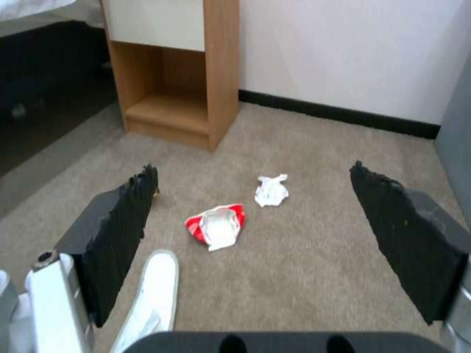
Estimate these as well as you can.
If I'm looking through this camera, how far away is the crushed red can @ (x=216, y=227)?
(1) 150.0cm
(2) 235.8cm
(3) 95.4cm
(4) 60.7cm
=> 4
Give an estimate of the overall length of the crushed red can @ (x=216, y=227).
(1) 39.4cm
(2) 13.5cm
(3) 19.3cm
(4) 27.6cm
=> 2
